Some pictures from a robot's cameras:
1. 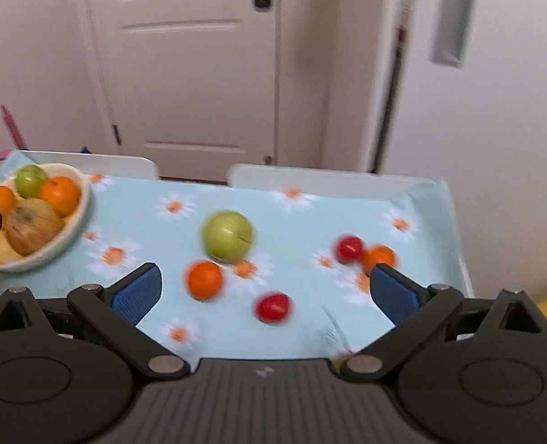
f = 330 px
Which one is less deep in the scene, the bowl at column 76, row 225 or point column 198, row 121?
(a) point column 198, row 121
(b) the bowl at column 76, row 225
(b) the bowl at column 76, row 225
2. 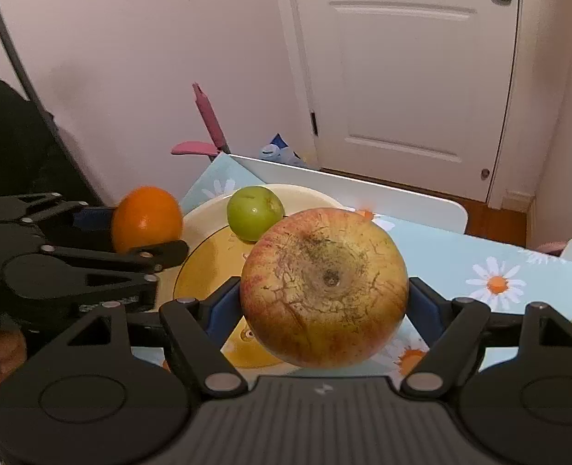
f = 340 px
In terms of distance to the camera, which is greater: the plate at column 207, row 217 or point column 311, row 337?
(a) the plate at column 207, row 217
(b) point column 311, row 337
(a) the plate at column 207, row 217
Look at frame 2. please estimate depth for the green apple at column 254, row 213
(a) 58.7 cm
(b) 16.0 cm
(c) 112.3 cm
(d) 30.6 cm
(d) 30.6 cm
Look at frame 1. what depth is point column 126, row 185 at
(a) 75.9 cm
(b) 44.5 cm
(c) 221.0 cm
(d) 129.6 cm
(b) 44.5 cm
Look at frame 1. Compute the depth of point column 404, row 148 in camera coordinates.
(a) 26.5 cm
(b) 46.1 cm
(b) 46.1 cm
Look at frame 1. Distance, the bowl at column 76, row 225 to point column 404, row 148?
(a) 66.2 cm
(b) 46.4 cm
(b) 46.4 cm
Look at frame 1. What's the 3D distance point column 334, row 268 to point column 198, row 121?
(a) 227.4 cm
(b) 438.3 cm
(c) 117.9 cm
(c) 117.9 cm
